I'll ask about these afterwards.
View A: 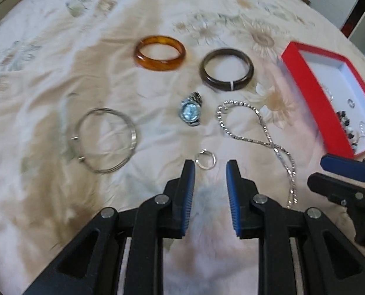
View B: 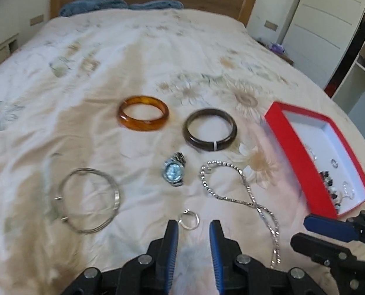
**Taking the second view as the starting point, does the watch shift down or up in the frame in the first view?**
up

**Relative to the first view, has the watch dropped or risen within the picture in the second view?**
dropped

